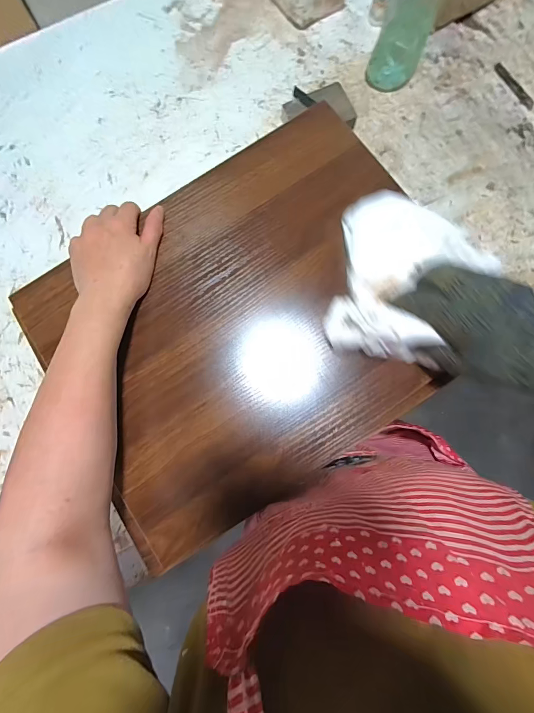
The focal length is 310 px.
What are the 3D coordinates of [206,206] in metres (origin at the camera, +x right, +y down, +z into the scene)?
(-0.069, -0.167, 0.349)

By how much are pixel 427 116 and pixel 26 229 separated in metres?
0.67

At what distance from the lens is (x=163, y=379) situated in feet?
1.05

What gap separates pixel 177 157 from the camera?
19.82 inches

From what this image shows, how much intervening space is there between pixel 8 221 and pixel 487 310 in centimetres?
64.7

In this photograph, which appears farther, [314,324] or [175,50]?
[175,50]

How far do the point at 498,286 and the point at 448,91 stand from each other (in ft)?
1.55

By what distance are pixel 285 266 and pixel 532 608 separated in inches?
12.06

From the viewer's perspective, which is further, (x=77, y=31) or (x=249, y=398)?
(x=77, y=31)

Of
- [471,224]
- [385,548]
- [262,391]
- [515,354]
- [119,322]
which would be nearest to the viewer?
[385,548]

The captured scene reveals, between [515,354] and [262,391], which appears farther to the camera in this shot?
[262,391]

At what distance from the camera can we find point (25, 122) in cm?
50.9

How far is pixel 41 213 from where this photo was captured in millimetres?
482

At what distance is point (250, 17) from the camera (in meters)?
0.54

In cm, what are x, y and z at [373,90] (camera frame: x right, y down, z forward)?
(17.5, -43.7, 52.4)

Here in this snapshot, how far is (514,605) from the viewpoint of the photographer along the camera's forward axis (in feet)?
0.50

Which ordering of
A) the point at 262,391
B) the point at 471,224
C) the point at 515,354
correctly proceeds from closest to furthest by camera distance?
1. the point at 515,354
2. the point at 262,391
3. the point at 471,224

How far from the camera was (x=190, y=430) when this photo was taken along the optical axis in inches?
12.33

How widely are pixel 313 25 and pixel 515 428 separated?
144.6 cm

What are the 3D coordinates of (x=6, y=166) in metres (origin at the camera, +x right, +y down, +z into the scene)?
(-0.421, -0.304, 0.493)

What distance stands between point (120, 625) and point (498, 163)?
722 mm

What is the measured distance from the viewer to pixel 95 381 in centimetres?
26.0

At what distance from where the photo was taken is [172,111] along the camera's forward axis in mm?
512
